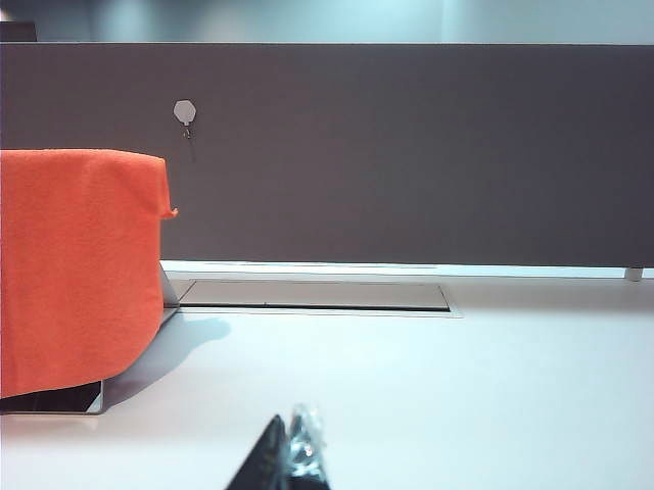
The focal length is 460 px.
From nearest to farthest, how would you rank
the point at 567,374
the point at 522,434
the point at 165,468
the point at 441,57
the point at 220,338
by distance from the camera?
the point at 165,468 → the point at 522,434 → the point at 567,374 → the point at 220,338 → the point at 441,57

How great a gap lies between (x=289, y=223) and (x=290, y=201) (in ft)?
0.111

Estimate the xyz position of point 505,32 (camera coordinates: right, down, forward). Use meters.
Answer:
(0.444, -0.545, 1.203)

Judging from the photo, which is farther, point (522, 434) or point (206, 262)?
point (206, 262)

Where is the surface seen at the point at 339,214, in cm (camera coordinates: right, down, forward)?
(1.0, -4.4, 70.9)

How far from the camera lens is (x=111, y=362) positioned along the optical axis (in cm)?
41.8

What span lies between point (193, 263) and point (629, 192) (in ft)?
2.210

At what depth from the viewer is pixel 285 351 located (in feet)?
1.700

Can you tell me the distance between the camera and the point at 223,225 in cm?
71.9

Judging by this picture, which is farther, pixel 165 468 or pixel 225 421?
pixel 225 421

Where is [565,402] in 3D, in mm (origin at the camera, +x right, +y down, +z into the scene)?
(215, 147, 432)

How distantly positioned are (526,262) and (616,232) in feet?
0.450

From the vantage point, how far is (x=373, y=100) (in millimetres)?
656

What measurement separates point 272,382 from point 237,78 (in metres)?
0.422

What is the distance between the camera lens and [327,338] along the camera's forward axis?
0.547m

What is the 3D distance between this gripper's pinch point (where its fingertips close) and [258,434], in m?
0.323

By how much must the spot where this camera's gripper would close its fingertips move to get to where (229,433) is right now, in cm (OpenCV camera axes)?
(-7.8, 12.2, 29.5)

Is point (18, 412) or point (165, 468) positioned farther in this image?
point (18, 412)

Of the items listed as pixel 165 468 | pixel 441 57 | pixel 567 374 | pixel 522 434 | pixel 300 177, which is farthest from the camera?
pixel 300 177

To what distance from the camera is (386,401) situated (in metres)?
0.432

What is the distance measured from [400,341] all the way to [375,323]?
5.2cm

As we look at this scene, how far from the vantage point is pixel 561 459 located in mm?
362

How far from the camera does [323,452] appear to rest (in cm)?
36.9

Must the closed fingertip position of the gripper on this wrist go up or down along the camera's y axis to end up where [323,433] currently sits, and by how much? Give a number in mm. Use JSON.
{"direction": "down", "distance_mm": 122}

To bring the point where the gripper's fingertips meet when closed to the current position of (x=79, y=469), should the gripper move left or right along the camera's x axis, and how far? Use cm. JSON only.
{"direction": "left", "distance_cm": 18.2}

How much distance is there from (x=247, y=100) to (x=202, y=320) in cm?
31.2

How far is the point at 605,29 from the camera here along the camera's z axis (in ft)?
3.885
